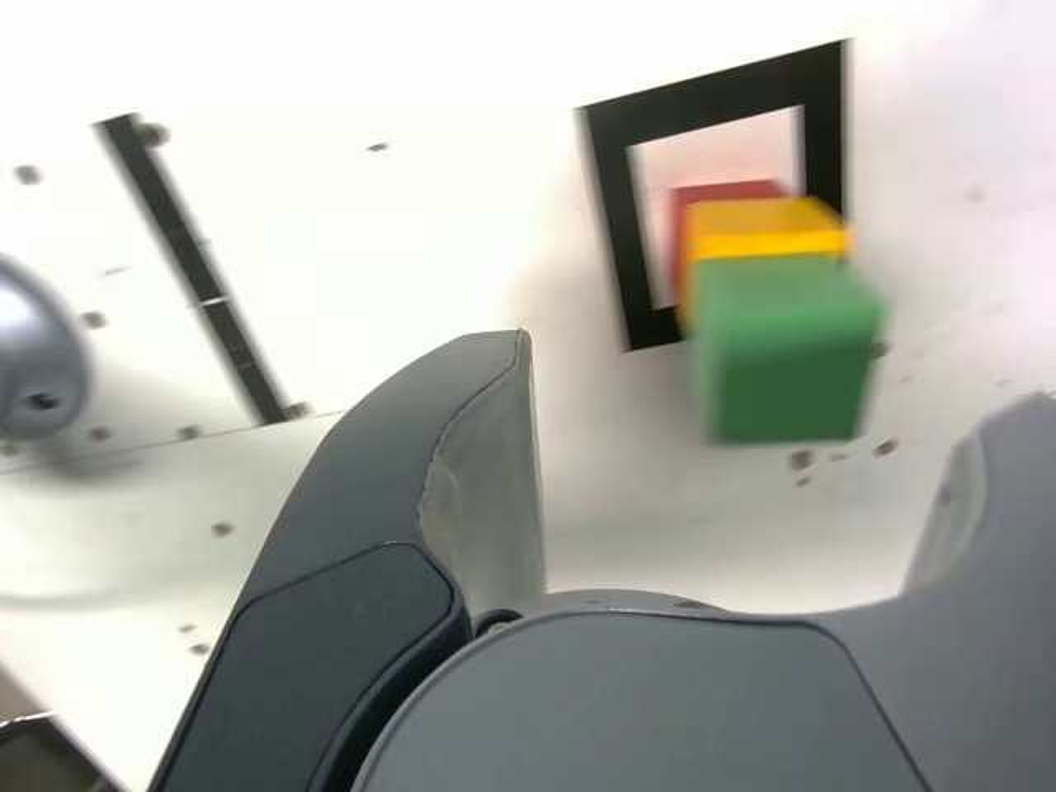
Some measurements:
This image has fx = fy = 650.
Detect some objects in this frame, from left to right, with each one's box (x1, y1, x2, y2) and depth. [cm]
1. silver metal cylinder: [0, 256, 89, 441]; 30.8 cm
2. black plastic part: [97, 116, 287, 424]; 26.8 cm
3. black plastic part: [579, 41, 848, 351]; 23.4 cm
4. yellow cube: [678, 196, 848, 327]; 20.0 cm

